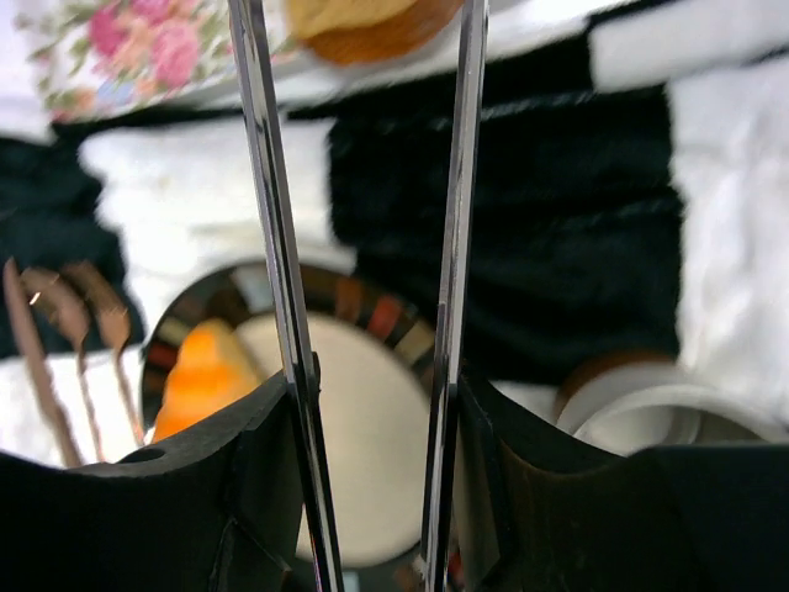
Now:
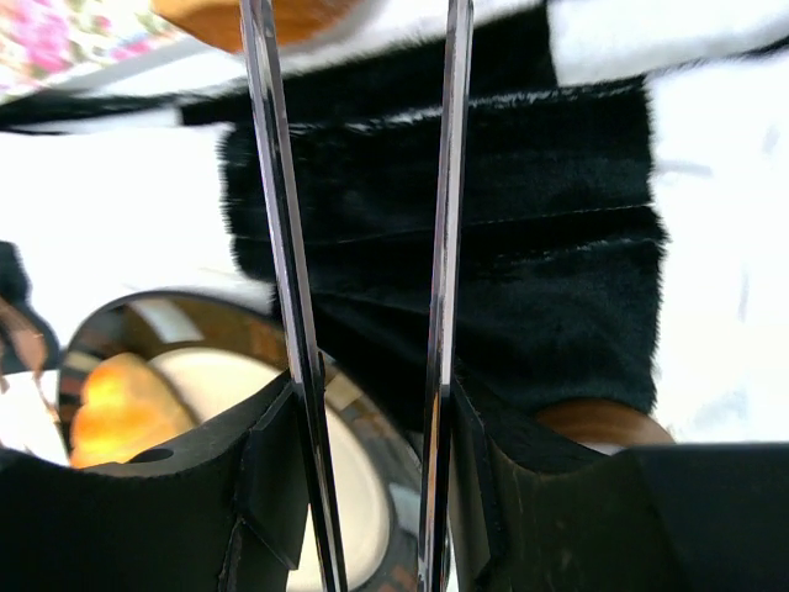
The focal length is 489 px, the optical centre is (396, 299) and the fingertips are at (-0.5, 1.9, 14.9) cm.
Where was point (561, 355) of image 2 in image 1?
[600, 311]
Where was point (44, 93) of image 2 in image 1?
[166, 103]
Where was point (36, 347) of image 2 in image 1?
[121, 325]
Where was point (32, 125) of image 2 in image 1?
[156, 128]
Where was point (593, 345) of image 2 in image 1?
[627, 301]
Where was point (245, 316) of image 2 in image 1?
[333, 279]
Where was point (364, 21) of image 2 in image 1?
[448, 43]
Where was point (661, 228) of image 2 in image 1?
[681, 199]
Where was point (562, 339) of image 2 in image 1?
[602, 296]
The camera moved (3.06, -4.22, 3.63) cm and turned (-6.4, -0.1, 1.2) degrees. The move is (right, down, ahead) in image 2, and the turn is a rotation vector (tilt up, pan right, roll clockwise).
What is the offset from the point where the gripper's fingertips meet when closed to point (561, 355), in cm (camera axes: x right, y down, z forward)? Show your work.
Same point in image 1: (600, 311)
Lens distortion: small
Without the rotation = (600, 311) rotated by (6.4, 0.1, -1.2) degrees = (601, 252)
Disparity in y = 252 - 355 = -103 px
Pixels from centre = 252 - 299 = -47 px
Depth = (focal length * move down - pixels from centre * move ahead) / disparity = (489 * (-4.22) - (-47) * 3.63) / (-103) = (-2063.58 - (-170.61)) / (-103) = -1892.97 / (-103) = 18.4 cm
Right of the camera = (x - centre x) * depth / focal length = (561 - 396) * 18.4 / 489 = 6.2 cm
Down from the camera = (y - centre y) * depth / focal length = (355 - 299) * 18.4 / 489 = 2.1 cm
Offset = (right, down, depth) - fingertips = (6.2, 2.1, 18.4) - (-0.5, 1.9, 14.9) = (6.7, 0.2, 3.5) cm
Would closing now pinch that exact spot? no
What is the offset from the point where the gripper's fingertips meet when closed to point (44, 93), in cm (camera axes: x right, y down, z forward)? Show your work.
Same point in image 1: (166, 103)
Lens distortion: small
Without the rotation = (166, 103) rotated by (6.4, 0.1, -1.2) degrees = (150, 42)
Disparity in x = 150 - 44 = 106 px
Pixels from centre = 150 - 396 = -246 px
Depth = (focal length * move right - pixels from centre * move ahead) / disparity = (489 * 3.06 - (-246) * 3.63) / 106 = (1496.34 - (-892.98)) / 106 = 2389.32 / 106 = 22.5 cm
Right of the camera ~ -16.4 cm
Down from the camera ~ -9.6 cm
Offset = (right, down, depth) - fingertips = (-16.4, -9.6, 22.5) - (-0.5, 1.9, 14.9) = (-15.9, -11.5, 7.6) cm
Would closing now pinch that exact spot? no
